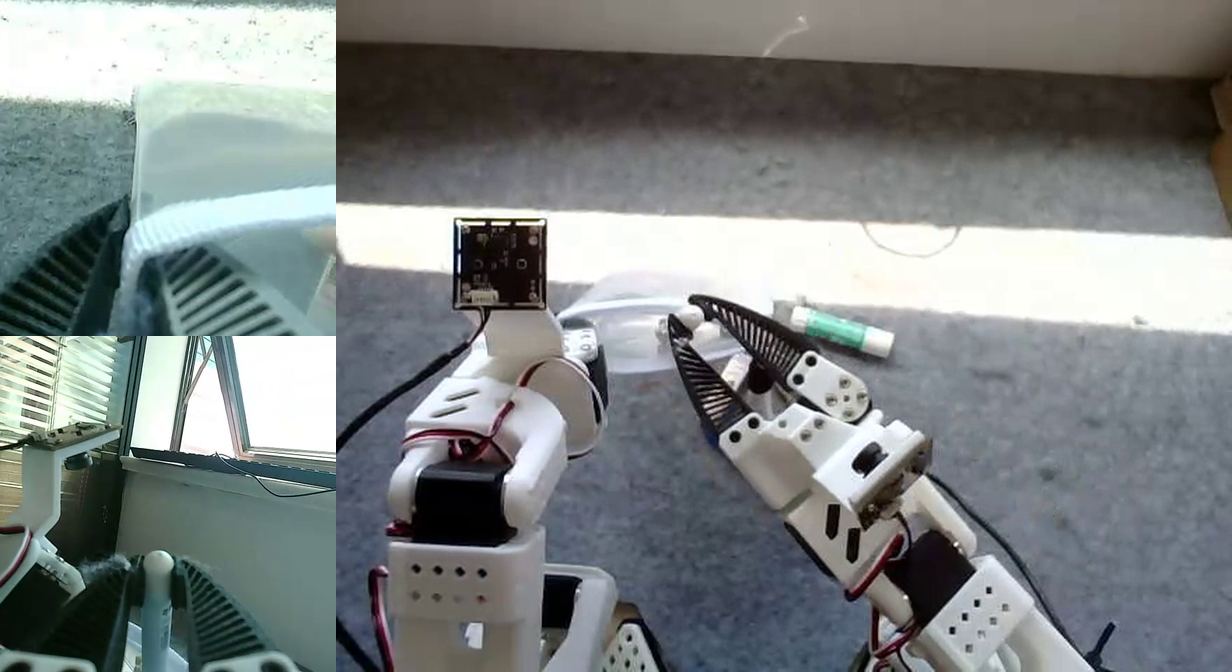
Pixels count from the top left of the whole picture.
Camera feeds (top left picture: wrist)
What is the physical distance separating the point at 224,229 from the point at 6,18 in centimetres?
24.7

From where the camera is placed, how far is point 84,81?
0.994 ft

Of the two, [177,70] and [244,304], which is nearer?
[244,304]

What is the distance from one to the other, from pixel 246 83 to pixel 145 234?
0.200m

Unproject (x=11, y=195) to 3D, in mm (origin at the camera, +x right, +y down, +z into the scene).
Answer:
(-79, 14, 278)

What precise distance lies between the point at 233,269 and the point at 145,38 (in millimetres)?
226

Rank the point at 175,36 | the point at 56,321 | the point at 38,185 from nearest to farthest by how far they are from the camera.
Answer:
the point at 56,321 → the point at 38,185 → the point at 175,36

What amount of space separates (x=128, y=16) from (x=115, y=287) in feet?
0.741

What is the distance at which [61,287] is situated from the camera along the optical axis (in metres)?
0.105

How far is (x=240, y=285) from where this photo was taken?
0.347 feet

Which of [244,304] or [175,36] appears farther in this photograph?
[175,36]

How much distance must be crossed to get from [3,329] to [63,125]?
0.681 feet

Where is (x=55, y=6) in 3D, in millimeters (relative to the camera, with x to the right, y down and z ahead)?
(-67, -95, 322)

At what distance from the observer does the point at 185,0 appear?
325 millimetres

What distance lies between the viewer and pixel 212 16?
0.321 m

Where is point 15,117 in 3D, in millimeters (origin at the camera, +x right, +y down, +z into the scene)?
(-82, -27, 294)

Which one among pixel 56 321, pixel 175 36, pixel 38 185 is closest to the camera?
pixel 56 321

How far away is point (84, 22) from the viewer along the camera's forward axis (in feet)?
1.041

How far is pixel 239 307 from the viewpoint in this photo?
0.101 meters

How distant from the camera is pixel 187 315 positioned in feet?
0.329

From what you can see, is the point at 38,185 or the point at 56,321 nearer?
the point at 56,321

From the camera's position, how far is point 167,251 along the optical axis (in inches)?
4.63

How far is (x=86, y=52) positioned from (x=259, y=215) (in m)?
0.215
